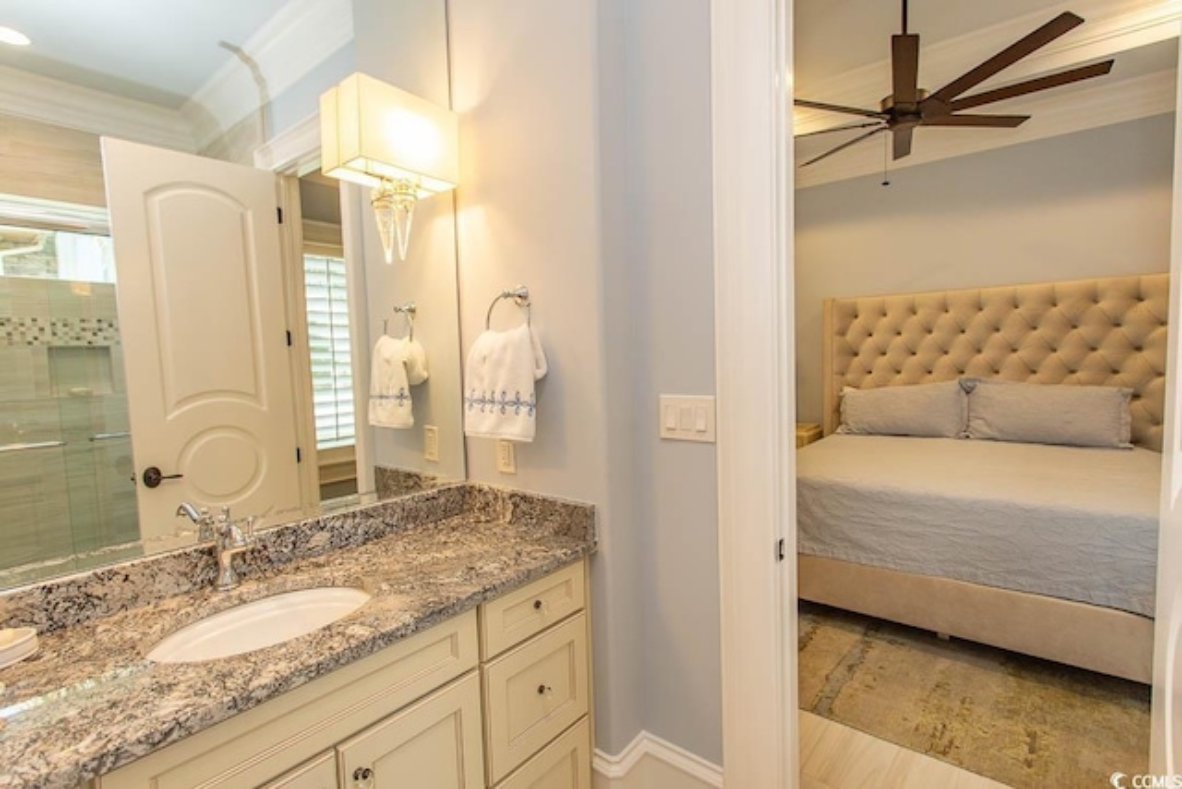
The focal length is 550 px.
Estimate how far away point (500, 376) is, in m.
1.471
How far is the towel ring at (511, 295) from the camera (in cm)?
154.6
